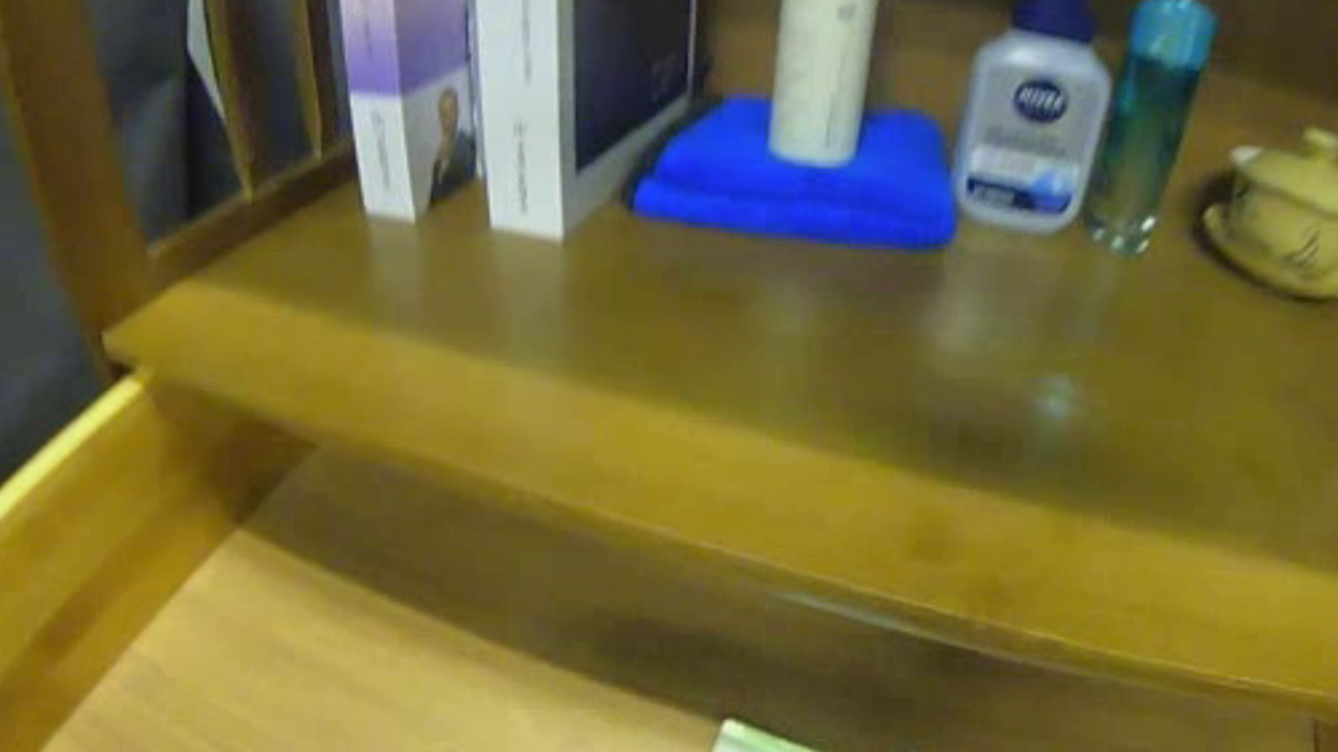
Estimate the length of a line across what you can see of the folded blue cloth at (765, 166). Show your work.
Physical size ≈ 12.6 cm
Edges: (655, 155), (951, 186)
Apparent size = sqrt((951 - 655)^2 + (186 - 155)^2) = 298 px
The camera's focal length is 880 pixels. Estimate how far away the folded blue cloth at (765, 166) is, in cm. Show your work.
Depth = focal length * physical size / apparent size = 880 * 12.6 / 298 = 37.2 cm
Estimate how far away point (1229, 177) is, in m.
0.397
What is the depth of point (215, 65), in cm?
28.9
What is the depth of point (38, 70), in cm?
20.6
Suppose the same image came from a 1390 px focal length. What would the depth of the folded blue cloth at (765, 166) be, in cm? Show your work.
Depth = focal length * physical size / apparent size = 1390 * 12.6 / 298 = 58.8 cm
